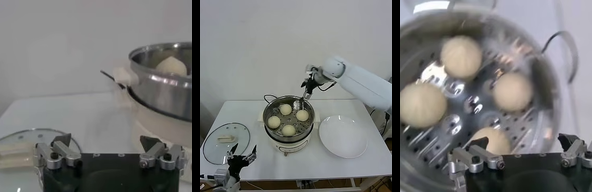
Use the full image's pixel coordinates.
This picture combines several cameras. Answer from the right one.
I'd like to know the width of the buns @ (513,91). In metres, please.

0.071 metres

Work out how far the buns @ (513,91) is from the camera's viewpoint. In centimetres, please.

29.9 centimetres

